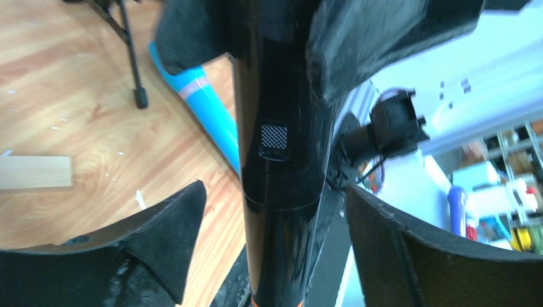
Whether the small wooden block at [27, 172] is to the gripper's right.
No.

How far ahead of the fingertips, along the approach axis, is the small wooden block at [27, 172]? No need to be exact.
It's 4 centimeters.

